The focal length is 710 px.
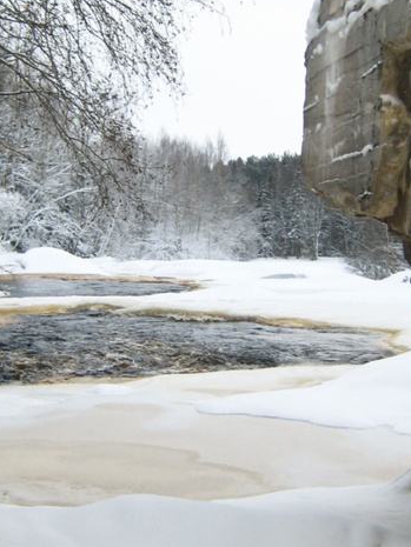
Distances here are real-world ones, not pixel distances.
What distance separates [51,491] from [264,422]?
280 centimetres

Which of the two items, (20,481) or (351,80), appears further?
(20,481)

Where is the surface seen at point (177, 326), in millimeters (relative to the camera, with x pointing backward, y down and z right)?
(-14667, 1083, -588)

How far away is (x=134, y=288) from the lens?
23.5 meters

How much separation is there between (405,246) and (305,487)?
1.93 meters

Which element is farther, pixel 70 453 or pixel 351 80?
pixel 70 453

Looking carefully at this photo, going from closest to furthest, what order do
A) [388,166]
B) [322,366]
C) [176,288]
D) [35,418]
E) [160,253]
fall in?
[388,166], [35,418], [322,366], [176,288], [160,253]

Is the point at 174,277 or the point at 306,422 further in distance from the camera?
the point at 174,277

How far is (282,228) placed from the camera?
4640 cm

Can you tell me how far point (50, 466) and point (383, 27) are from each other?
407 cm

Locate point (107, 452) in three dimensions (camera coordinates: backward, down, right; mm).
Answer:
(-6193, 1548, -850)

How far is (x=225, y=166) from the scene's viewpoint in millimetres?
55200

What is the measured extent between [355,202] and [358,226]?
40.0 meters

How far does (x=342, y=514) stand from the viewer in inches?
171

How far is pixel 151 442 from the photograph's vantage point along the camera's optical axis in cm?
655

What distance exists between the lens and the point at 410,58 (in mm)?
4001

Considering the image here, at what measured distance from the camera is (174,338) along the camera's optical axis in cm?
1321

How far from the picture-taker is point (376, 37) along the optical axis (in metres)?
4.00

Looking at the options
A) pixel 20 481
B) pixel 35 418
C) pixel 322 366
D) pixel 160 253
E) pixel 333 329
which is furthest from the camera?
pixel 160 253

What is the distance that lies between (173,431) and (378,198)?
12.1 ft

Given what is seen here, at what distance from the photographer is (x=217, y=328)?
14.4 m

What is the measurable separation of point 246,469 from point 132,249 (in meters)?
35.8

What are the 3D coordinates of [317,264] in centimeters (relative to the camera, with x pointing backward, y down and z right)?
(-3590, -48, 553)
